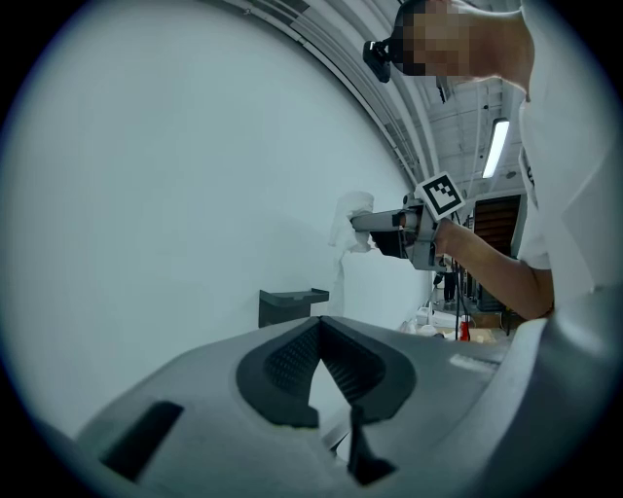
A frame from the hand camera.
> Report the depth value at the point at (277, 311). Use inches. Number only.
13.7
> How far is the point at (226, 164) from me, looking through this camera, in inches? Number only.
11.7
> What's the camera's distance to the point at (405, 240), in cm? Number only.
25.1
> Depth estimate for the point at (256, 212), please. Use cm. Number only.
35.2
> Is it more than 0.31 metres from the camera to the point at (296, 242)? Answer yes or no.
Yes
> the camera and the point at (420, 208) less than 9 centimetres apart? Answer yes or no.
No
